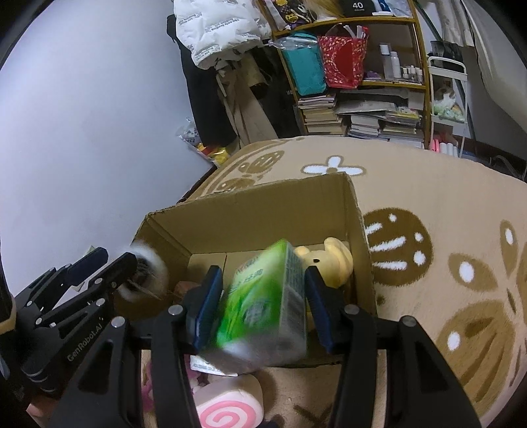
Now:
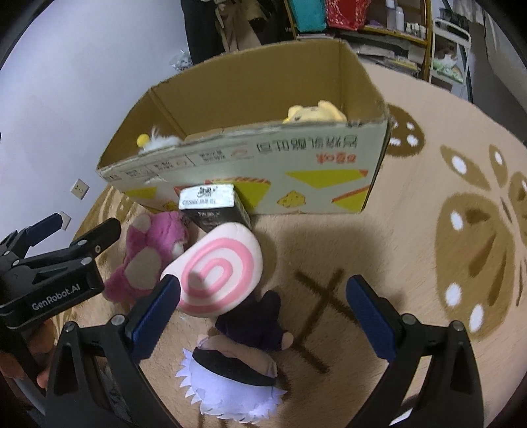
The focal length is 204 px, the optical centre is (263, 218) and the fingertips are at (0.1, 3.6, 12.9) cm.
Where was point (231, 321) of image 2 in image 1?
out of view
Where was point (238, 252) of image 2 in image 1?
[243, 409]
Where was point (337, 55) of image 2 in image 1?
[341, 190]
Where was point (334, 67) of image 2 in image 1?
[337, 201]
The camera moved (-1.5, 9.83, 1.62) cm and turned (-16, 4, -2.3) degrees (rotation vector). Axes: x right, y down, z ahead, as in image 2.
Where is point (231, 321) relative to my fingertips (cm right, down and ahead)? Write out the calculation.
In image 1: out of view, so can't triangulate
Depth ≈ 13.6 cm
Right of the camera ≈ -2.4 cm
Down from the camera ≈ 7.6 cm
From the fingertips = (right, down, depth) - fingertips = (-2.4, 7.6, 13.6) - (0.1, 3.6, 12.9) = (-2.5, 4.0, 0.7) cm
Would closing now pinch that exact spot? no
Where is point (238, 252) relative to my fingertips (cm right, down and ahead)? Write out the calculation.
In image 1: (243, 409)
Lens distortion: too large to triangulate
Depth ≈ 13.4 cm
Right of the camera = (x - centre x) * depth / focal length = (238 - 263) * 13.4 / 204 = -1.6 cm
Down from the camera = (y - centre y) * depth / focal length = (252 - 218) * 13.4 / 204 = 2.2 cm
From the fingertips = (right, down, depth) - fingertips = (-1.6, 2.2, 13.4) - (0.1, 3.6, 12.9) = (-1.7, -1.4, 0.5) cm
Would closing now pinch that exact spot? maybe
